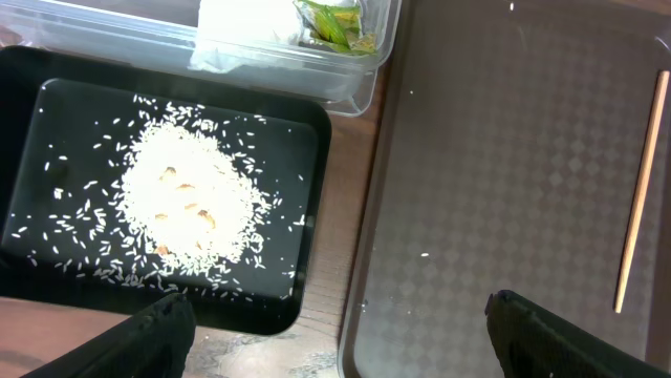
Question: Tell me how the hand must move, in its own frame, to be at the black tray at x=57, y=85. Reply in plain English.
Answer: Head 250 millimetres left, 23 millimetres up and 239 millimetres forward.

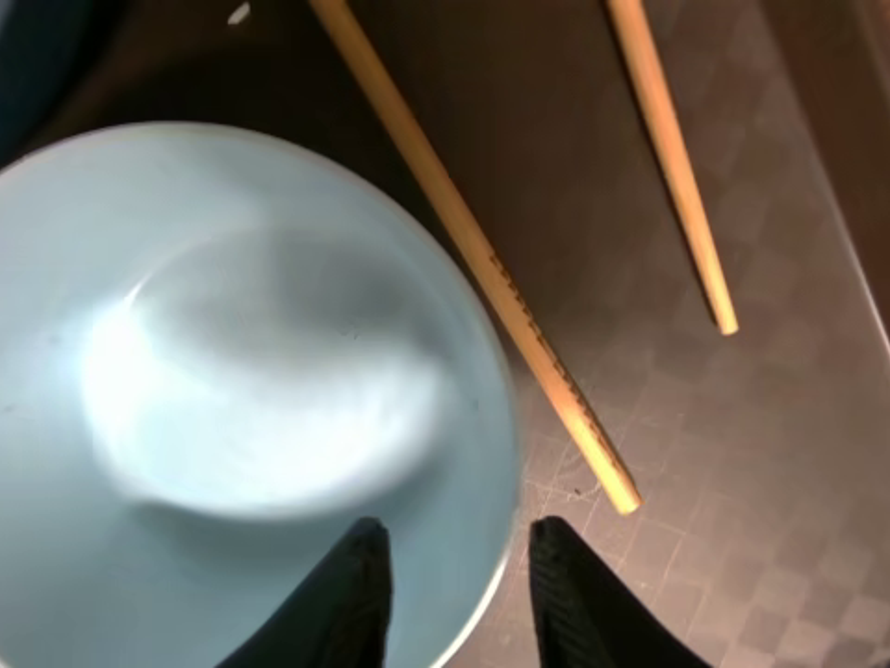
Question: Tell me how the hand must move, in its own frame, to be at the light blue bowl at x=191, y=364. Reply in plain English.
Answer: Head 59 millimetres left, 5 millimetres up and 51 millimetres forward.

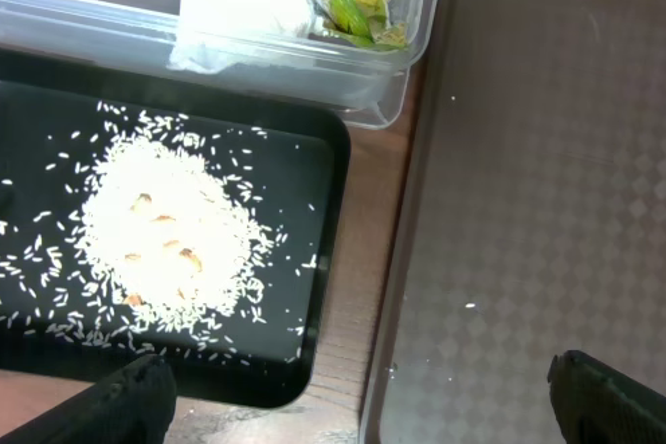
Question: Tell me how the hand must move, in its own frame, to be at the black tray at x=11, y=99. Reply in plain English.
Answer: Head 242 millimetres left, 16 millimetres up and 236 millimetres forward.

